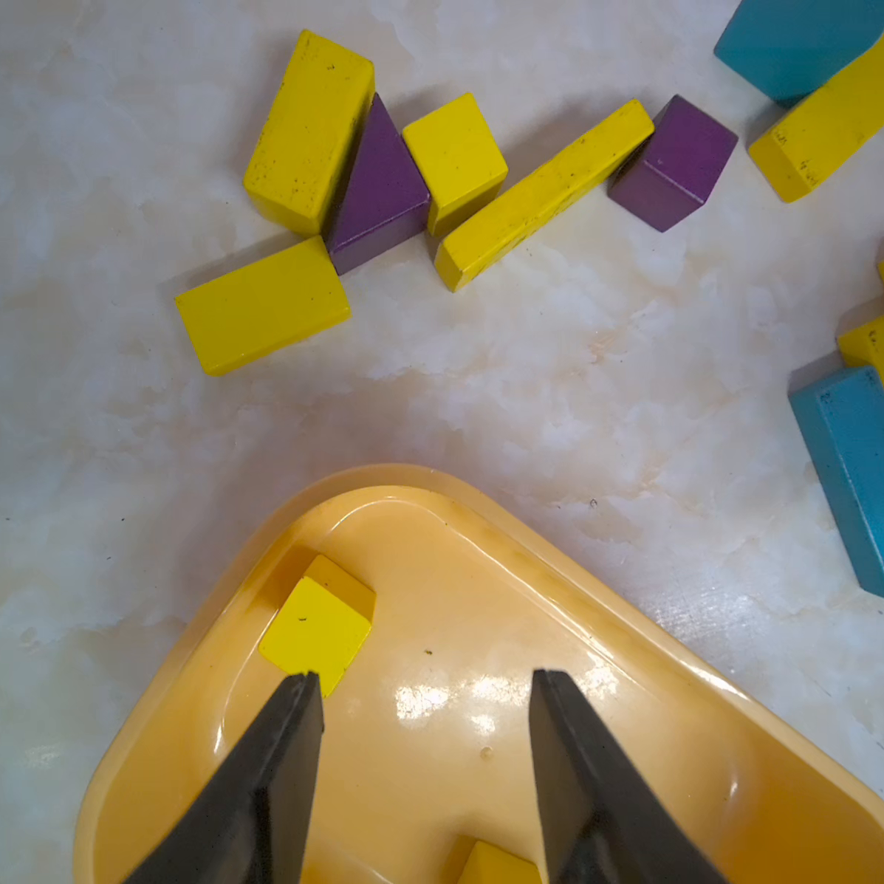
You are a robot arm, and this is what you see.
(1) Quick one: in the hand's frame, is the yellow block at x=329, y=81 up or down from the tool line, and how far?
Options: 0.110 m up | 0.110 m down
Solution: 0.110 m up
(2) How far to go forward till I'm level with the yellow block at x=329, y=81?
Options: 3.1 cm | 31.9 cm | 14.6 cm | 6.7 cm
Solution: 14.6 cm
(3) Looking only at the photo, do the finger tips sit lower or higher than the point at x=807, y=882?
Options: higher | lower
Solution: higher
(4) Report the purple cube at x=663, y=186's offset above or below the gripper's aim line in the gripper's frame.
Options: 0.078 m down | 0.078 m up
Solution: 0.078 m up
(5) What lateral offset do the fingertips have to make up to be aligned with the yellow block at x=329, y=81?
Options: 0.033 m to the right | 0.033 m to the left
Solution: 0.033 m to the left
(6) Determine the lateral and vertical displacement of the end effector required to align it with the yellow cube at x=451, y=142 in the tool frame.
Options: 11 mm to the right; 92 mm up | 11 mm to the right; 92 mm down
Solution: 11 mm to the right; 92 mm up
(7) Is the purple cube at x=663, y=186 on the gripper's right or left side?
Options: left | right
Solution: right
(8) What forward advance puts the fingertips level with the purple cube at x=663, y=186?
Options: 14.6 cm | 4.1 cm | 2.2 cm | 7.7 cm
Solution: 14.6 cm
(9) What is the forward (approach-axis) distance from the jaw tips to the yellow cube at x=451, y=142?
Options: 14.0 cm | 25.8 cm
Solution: 14.0 cm
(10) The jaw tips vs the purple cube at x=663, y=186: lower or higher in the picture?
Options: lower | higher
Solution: lower
